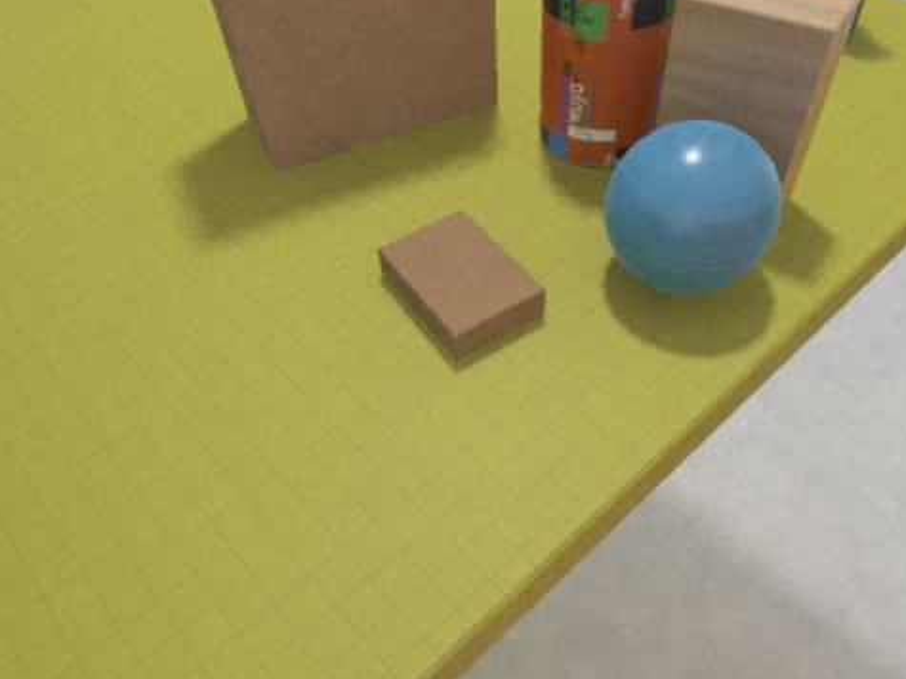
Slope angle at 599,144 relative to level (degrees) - 90 degrees
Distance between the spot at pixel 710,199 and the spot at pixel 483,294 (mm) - 98 millimeters
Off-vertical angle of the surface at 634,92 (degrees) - 0 degrees
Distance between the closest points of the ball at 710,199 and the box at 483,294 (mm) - 34 millimeters
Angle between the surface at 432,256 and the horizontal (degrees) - 0 degrees
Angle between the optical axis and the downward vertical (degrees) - 41 degrees
